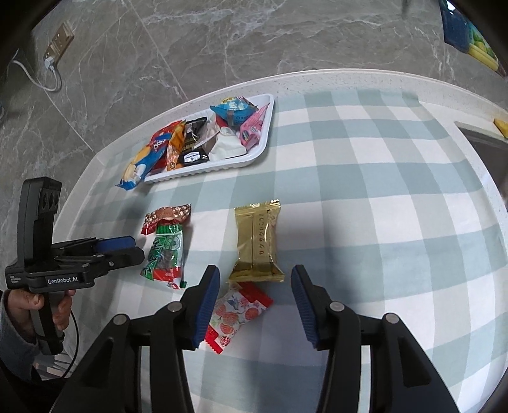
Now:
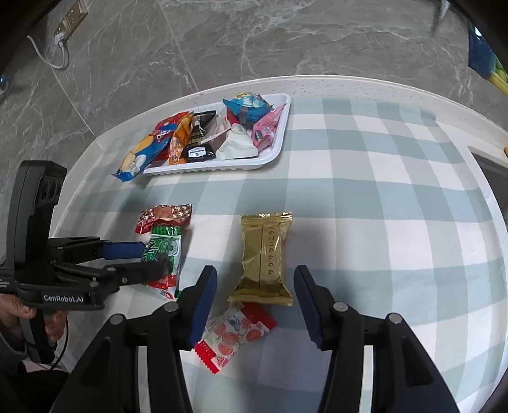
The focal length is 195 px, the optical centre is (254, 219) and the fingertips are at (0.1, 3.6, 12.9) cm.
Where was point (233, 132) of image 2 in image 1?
[222, 135]
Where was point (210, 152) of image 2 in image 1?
[204, 155]
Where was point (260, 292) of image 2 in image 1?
[254, 272]
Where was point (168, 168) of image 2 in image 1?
[167, 174]
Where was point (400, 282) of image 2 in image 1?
[390, 255]
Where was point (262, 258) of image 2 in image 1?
[253, 242]
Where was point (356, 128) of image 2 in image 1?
[338, 117]
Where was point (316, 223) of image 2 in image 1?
[303, 207]
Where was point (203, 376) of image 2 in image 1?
[209, 359]
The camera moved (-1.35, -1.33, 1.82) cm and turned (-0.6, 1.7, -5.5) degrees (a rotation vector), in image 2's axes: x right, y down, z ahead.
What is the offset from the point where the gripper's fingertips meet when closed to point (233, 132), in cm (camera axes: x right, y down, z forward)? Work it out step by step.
In image 1: (222, 135)
Lens distortion: small
Corrected for the turn = (222, 135) rotated by (0.6, -1.7, 5.5) degrees = (224, 129)
Shift in x = 224 − 233 = -9 px, too small to triangulate
Depth ≈ 22.7 cm
Right of the camera ≈ -2.6 cm
Down from the camera ≈ -10.9 cm
Offset = (right, down, depth) − fingertips = (-2.6, -10.9, 22.7) − (0.1, 3.6, 12.9) = (-2.7, -14.5, 9.8) cm
Would the fingertips close on that exact spot? no
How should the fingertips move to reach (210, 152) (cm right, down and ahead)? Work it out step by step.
In image 1: (204, 155)
Lens distortion: small
Corrected for the turn = (204, 155) rotated by (0.6, -1.7, 5.5) degrees = (204, 147)
Shift in x = 204 − 210 = -6 px, too small to triangulate
Depth ≈ 26.9 cm
Right of the camera ≈ -6.4 cm
Down from the camera ≈ -9.9 cm
Offset = (right, down, depth) − fingertips = (-6.4, -9.9, 26.9) − (0.1, 3.6, 12.9) = (-6.5, -13.5, 14.0) cm
Would the fingertips close on that exact spot? no
